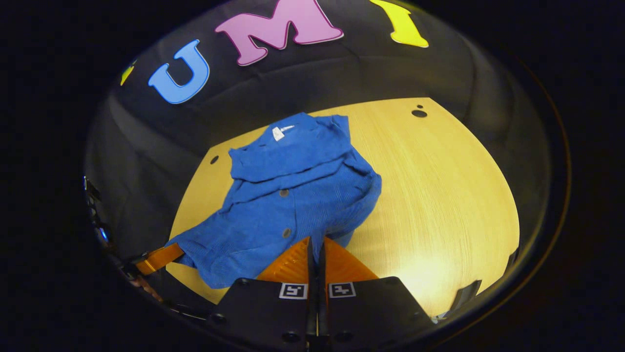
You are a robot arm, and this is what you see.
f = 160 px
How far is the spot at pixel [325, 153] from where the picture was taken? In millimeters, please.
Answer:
358mm
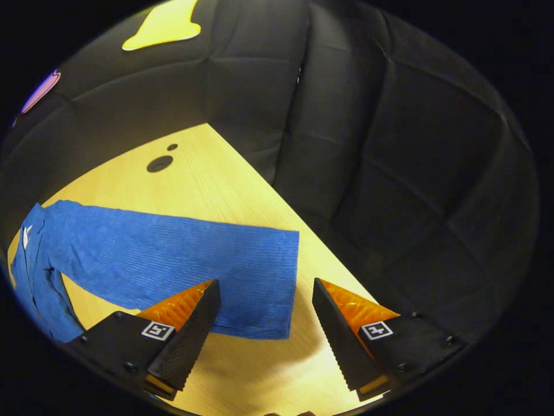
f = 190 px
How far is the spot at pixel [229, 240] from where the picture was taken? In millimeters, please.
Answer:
185mm
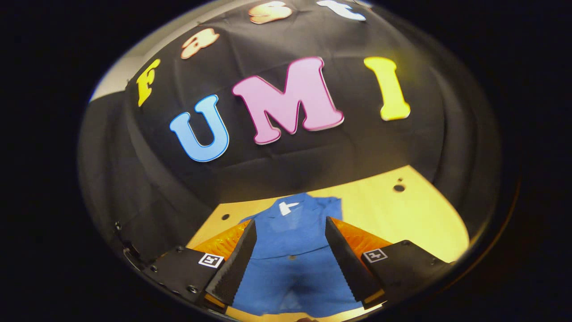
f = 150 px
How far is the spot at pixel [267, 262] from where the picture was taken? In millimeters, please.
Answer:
347mm
